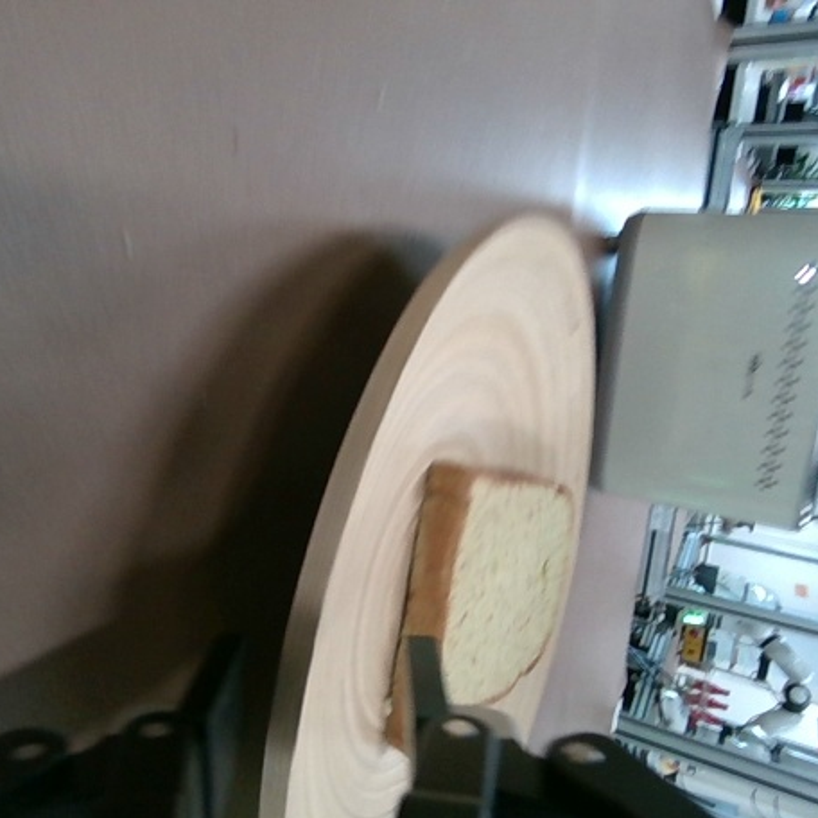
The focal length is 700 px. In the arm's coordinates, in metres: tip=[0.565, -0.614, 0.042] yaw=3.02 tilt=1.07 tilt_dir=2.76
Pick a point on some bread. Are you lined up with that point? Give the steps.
Bread: pixel (494, 548)
Going straight down, the gripper lands at: (312, 696)
Offset right in the image ≈ 0.120 m
Offset up in the image ≈ -0.015 m, ignoring height (the point only appears above the landing spot because of the viewpoint)
Image right, in the arm's axes = (cos(yaw), sin(yaw)) = (cos(3.02), sin(3.02)) = (-0.993, 0.121)
Image up, in the arm's axes = (-sin(yaw), cos(yaw)) = (-0.121, -0.993)
Move = offset right × image right + offset up × image up = 0.120 × (-0.993, 0.121) + (-0.015) × (-0.121, -0.993) = (-0.117, 0.029) m
Target = tip + move = (0.565, -0.614) + (-0.117, 0.029) = (0.448, -0.585) m
Length of the move = √((-0.117)² + 0.029²) = 0.121 m
Lined up (within 0.02 m)? 0.121 ≥ 0.02, so no
